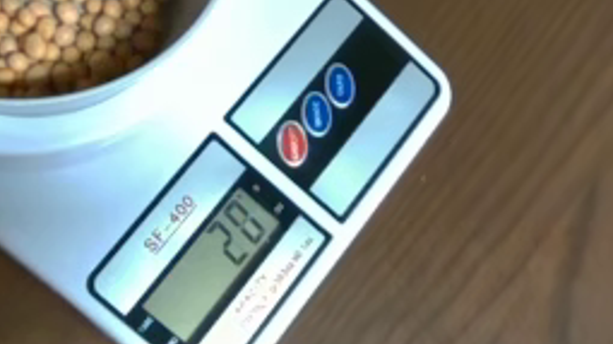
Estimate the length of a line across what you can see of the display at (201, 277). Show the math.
Actual size ≈ 5.2 cm
Edge pixels: (164, 326), (259, 205)
Size in pixels = sqrt((259 - 164)^2 + (326 - 205)^2) = 154 px
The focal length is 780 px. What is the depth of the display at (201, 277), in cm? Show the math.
Depth = focal length * actual size / size in pixels = 780 * 5.2 / 154 = 26.3 cm
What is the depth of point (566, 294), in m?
0.300
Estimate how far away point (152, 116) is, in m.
0.261
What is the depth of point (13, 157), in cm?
25.3
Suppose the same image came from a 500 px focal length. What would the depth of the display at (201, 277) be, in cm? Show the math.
Depth = focal length * actual size / size in pixels = 500 * 5.2 / 154 = 16.9 cm
